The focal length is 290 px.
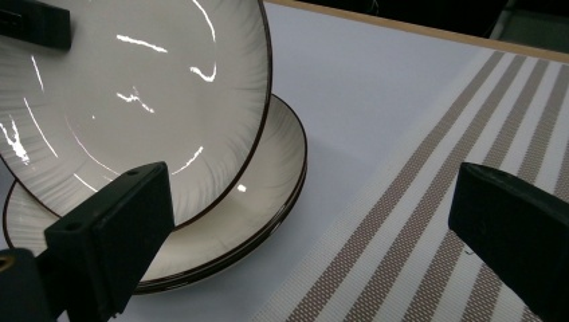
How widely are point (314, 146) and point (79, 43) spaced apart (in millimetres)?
176

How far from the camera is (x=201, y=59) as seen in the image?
16.5 centimetres

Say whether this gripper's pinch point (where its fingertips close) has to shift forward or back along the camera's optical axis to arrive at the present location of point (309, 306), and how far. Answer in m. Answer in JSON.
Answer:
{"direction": "forward", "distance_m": 0.041}

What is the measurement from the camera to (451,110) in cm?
27.3

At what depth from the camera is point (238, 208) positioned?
0.625 ft

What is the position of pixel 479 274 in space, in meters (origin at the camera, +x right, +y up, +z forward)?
(0.110, -0.063, 0.161)

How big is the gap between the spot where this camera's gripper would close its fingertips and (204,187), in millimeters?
68

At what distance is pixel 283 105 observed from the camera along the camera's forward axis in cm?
21.5

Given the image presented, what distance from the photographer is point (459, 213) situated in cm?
8.3

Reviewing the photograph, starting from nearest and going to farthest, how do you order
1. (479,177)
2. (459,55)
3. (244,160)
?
(479,177)
(244,160)
(459,55)

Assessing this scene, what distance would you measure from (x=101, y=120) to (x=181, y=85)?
0.190ft

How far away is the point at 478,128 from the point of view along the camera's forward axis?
0.253 m

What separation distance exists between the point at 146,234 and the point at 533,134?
0.300m

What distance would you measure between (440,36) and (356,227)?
37.7 centimetres

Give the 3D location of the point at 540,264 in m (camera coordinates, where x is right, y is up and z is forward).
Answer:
(0.055, -0.022, 0.062)

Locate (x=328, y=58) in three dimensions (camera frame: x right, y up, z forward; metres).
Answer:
(0.055, 0.128, 0.359)

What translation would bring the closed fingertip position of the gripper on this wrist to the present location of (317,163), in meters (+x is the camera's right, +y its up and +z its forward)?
(0.018, 0.007, 0.117)

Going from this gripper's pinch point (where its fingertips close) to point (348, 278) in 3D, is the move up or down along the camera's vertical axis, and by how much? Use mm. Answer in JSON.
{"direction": "down", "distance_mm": 57}

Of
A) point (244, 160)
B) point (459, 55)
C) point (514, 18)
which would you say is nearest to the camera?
point (244, 160)

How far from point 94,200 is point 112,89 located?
0.140m

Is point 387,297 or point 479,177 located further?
point 387,297

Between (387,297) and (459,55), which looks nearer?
(387,297)

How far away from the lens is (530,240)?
0.212 ft

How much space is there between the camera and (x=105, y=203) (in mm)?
65

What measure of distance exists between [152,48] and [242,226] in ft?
0.392

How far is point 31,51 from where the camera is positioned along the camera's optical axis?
17.4 cm

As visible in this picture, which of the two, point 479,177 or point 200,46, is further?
point 200,46
